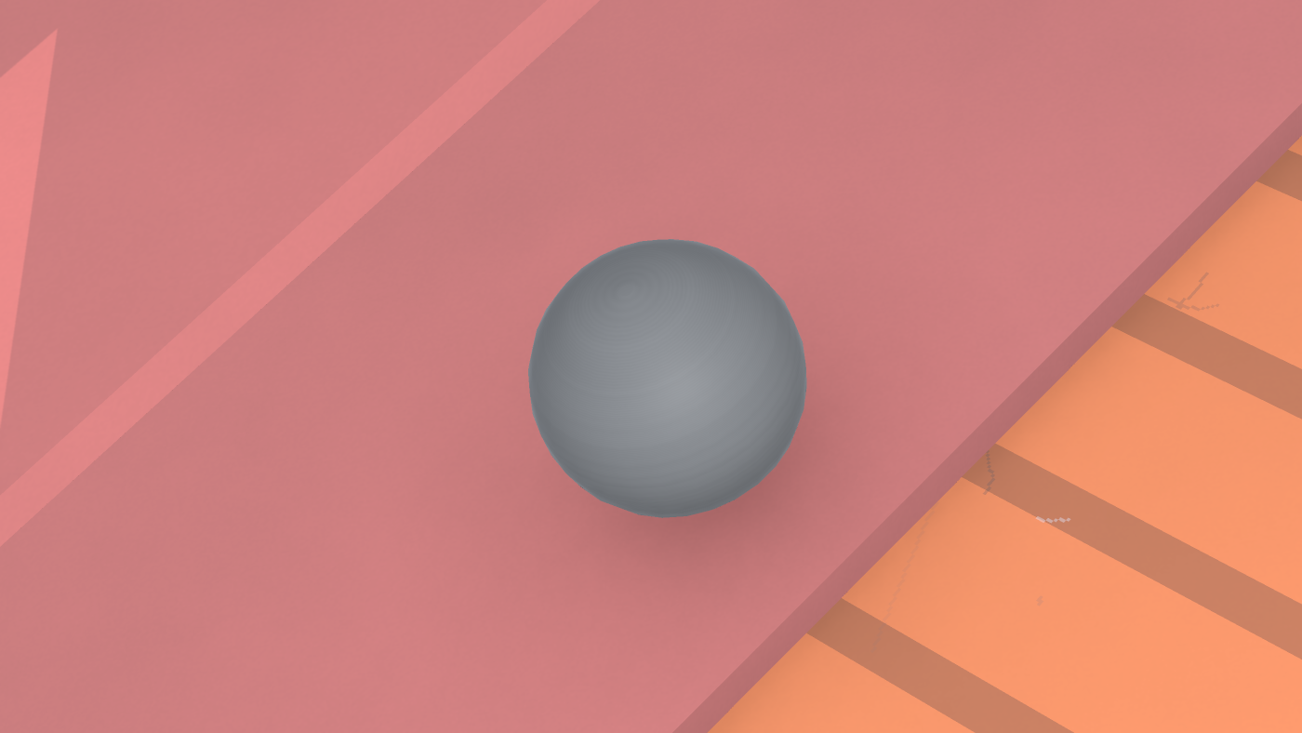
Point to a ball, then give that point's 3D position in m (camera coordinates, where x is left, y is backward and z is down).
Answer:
[667, 378], at (-0.002, -0.551, 0.002)

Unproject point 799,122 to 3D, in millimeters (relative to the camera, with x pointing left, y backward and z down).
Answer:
(-26, -631, -42)

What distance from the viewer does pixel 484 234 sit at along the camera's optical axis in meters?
0.637

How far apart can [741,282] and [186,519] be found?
0.114 m

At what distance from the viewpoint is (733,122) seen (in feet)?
2.087

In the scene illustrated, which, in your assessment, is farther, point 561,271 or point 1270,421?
point 561,271

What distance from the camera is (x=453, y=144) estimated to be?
65.4 centimetres

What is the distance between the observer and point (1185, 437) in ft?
1.877

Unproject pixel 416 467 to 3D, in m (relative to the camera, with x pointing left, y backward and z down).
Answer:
(0.039, -0.608, 0.017)

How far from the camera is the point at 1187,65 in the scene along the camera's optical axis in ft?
2.010

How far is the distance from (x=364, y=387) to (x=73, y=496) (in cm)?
5.4

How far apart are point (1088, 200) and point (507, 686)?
126mm

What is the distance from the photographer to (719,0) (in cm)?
65.7

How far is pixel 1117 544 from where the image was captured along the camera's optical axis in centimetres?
56.3

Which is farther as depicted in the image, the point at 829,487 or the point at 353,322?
the point at 353,322

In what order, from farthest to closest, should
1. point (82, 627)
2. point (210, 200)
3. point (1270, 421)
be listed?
1. point (82, 627)
2. point (1270, 421)
3. point (210, 200)

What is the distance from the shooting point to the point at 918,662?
56.0 cm

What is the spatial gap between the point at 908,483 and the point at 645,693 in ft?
0.176
